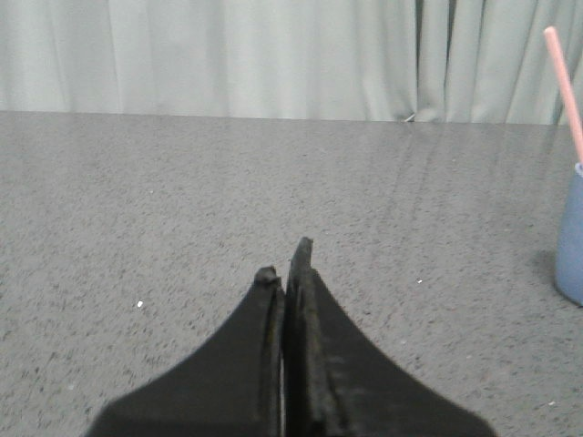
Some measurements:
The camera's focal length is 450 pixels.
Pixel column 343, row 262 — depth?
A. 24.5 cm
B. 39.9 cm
B. 39.9 cm
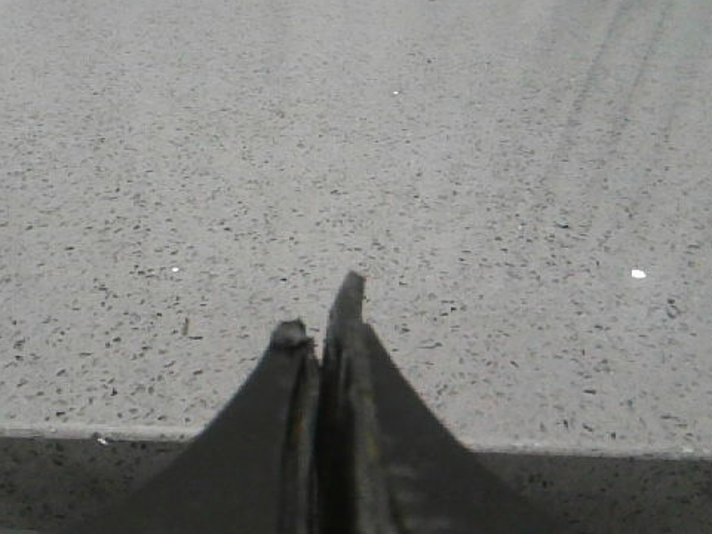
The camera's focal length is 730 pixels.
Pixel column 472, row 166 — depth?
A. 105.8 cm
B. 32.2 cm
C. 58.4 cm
B. 32.2 cm
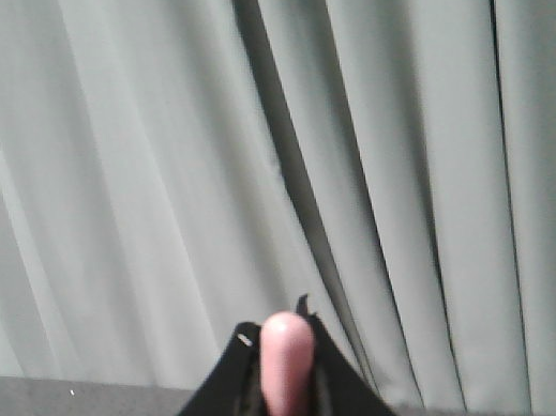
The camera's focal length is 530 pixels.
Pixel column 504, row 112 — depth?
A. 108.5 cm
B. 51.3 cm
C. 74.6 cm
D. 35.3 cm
B. 51.3 cm
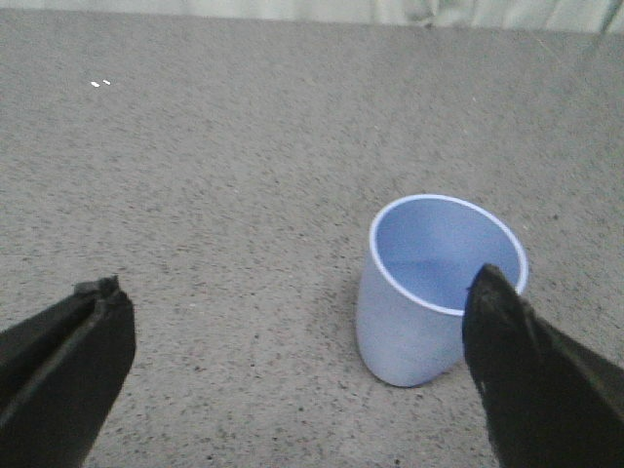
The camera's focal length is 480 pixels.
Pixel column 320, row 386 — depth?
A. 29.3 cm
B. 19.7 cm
A. 29.3 cm
